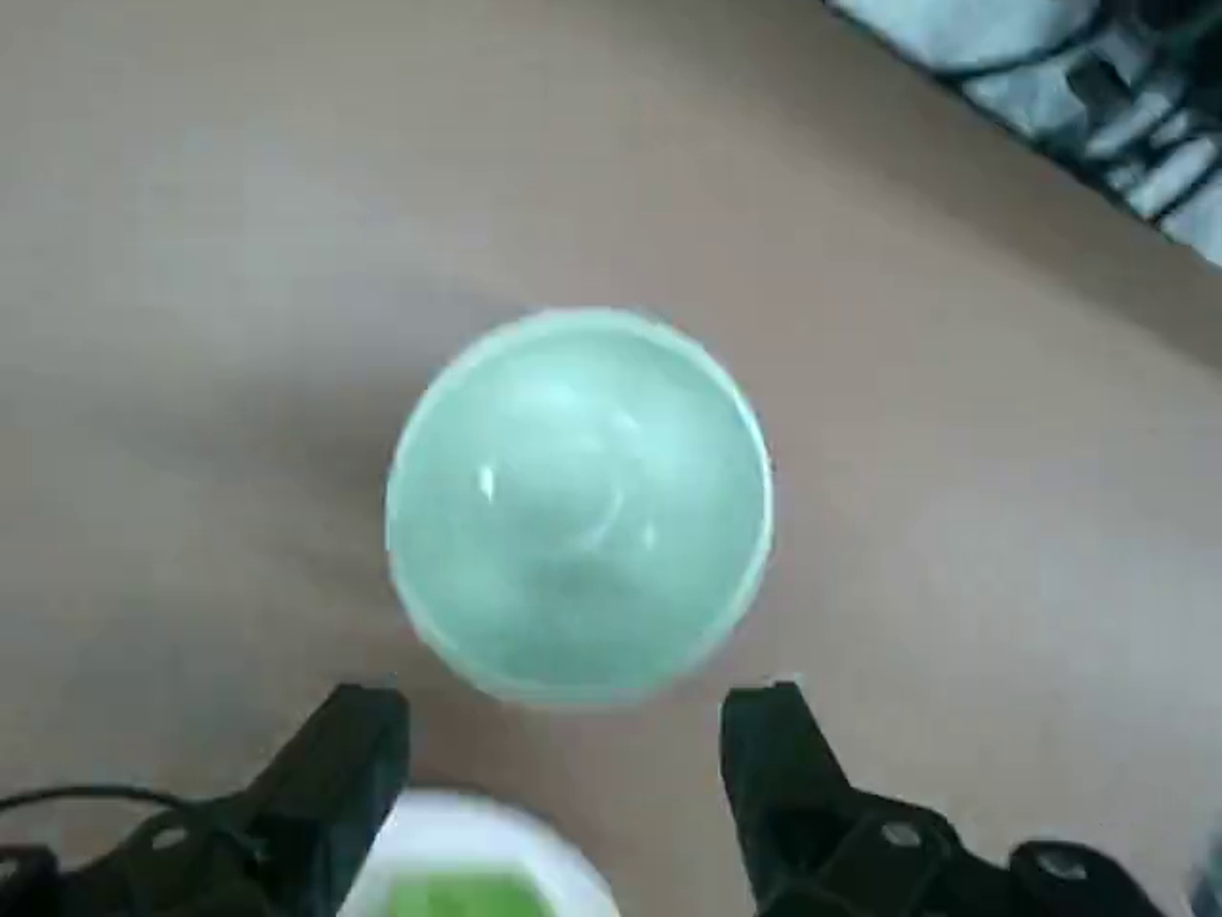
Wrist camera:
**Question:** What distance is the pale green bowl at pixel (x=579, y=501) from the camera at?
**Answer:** Its depth is about 10.6 inches.

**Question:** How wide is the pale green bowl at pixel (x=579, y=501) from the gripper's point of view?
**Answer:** I'd say 4.9 inches.

